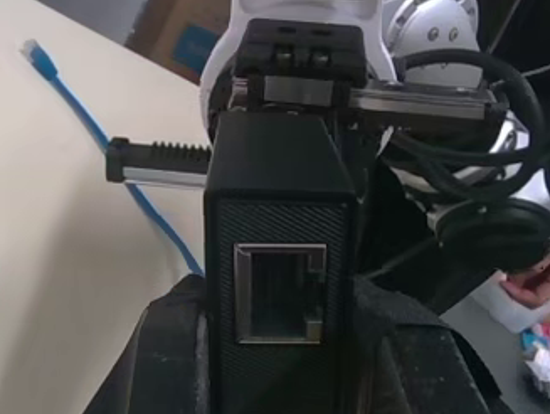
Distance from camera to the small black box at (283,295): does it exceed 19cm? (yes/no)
no
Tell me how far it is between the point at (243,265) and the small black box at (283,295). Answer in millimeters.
Roughly 6mm in a straight line.
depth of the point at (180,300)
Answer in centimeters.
It's roughly 8.8cm from the lens.
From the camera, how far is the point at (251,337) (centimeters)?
Approximately 8.7cm.
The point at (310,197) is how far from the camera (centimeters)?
8.5cm or so.
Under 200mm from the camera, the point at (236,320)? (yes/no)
yes
